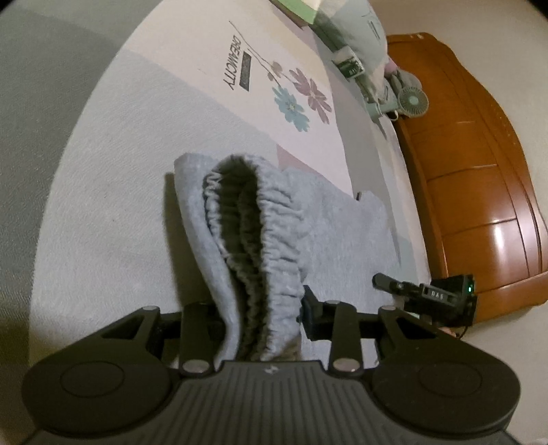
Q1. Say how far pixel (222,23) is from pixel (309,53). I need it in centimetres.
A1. 28.3 centimetres

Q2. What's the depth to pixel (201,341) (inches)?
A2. 2.9 inches

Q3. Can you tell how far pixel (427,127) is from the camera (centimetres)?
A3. 100.5 centimetres

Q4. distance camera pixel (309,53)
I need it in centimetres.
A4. 44.0 centimetres

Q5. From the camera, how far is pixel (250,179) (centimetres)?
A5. 11.9 centimetres

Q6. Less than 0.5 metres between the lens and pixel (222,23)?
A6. Yep

